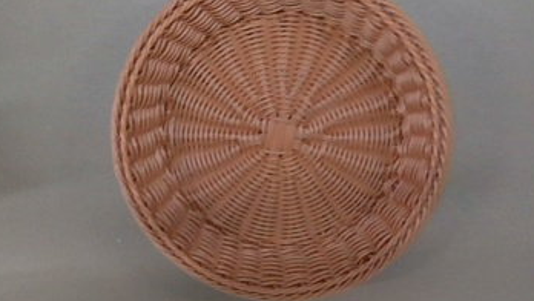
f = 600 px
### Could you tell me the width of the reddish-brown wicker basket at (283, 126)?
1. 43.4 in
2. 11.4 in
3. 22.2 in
2

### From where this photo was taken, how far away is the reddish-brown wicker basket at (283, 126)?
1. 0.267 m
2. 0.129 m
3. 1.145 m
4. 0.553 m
4

